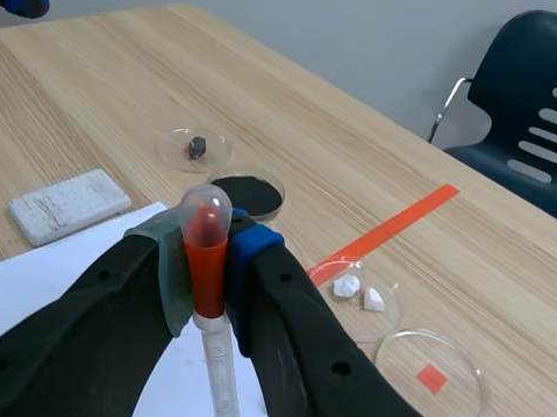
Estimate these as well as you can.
| distance the surface at x=333, y=74 to the surface at x=348, y=350 | 1312mm |
| camera range to the surface at x=485, y=127 | 1282mm |
| the surface at x=545, y=137 depth (from camera) | 1138mm |
| the surface at x=520, y=289 depth (from camera) | 482mm |
